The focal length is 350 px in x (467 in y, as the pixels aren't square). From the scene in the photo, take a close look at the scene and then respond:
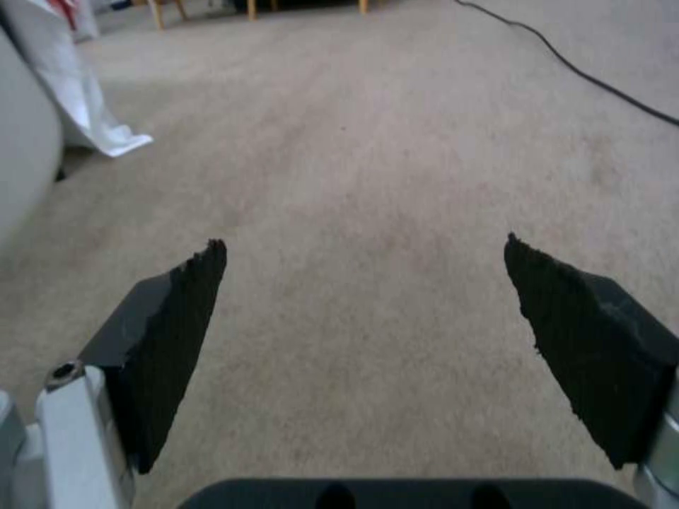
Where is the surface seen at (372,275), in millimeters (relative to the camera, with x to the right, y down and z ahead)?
(42, 19, 449)

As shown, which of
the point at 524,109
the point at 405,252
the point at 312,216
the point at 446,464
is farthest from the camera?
the point at 524,109

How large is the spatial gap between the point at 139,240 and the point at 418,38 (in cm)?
101.6

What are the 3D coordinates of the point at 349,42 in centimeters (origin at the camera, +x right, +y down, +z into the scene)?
(3.3, -60.4, 129.6)

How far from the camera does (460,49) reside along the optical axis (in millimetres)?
1036

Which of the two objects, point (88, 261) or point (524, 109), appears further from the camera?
point (524, 109)

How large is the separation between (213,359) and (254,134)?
21.13 inches

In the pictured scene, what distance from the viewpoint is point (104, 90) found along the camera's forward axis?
134.3 centimetres

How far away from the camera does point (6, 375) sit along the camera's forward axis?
42.6 centimetres

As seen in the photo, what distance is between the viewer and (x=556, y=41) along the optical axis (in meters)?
0.965

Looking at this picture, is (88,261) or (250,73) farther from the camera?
(250,73)

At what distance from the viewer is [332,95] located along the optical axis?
36.74 inches

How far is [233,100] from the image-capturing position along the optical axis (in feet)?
3.376

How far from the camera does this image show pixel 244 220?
0.584 meters

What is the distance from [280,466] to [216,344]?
154 millimetres

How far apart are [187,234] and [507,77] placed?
0.773 meters

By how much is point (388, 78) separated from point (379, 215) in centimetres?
53.3

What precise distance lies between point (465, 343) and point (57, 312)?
555 millimetres

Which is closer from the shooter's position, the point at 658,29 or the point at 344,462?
the point at 344,462

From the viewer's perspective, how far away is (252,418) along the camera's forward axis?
1.120 feet

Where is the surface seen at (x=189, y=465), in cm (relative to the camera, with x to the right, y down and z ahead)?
(-14.0, 14.6, 31.9)

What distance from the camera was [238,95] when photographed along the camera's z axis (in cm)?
105.6

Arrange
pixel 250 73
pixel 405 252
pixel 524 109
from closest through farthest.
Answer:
pixel 405 252, pixel 524 109, pixel 250 73
